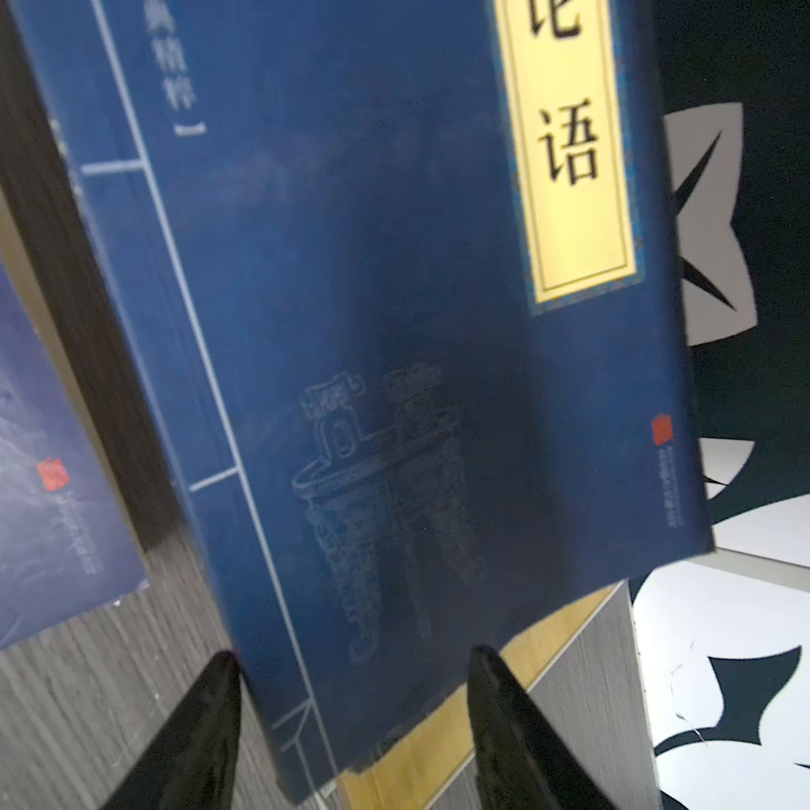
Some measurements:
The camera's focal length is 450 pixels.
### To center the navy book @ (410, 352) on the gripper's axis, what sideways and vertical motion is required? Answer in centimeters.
Go 1.2 centimeters to the right and 5.3 centimeters up.

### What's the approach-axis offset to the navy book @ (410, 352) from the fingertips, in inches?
Approx. 1.2 inches.

